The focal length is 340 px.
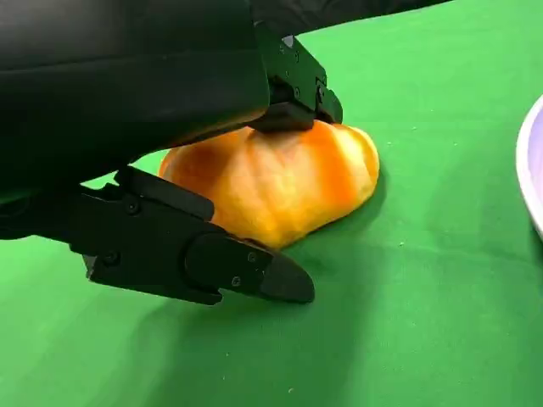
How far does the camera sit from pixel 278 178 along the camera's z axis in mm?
147

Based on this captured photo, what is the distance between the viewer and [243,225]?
0.151 m

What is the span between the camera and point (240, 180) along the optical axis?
0.148m

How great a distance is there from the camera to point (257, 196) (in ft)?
0.485
